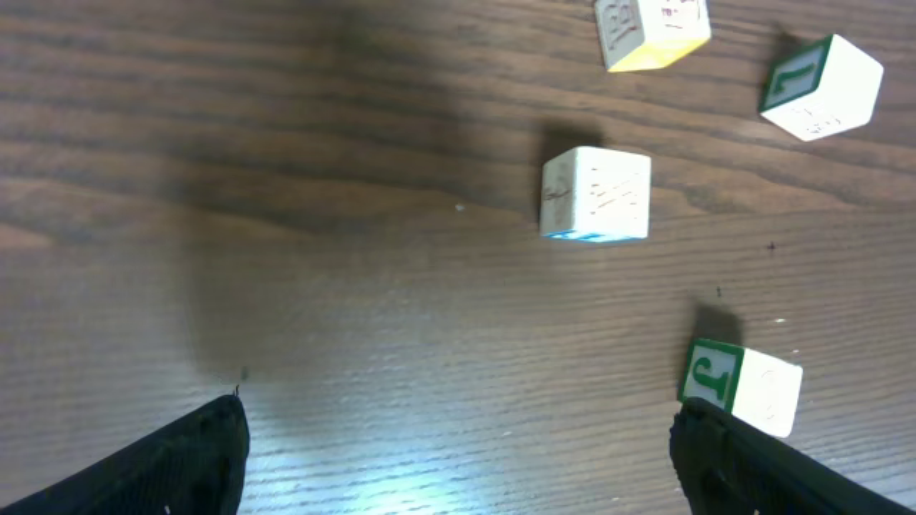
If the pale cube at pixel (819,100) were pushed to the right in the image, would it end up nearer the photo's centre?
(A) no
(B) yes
(A) no
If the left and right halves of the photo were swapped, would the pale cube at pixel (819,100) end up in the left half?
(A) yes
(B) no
(A) yes
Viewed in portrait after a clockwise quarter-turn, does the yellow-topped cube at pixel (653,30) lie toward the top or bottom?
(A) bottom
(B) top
(A) bottom
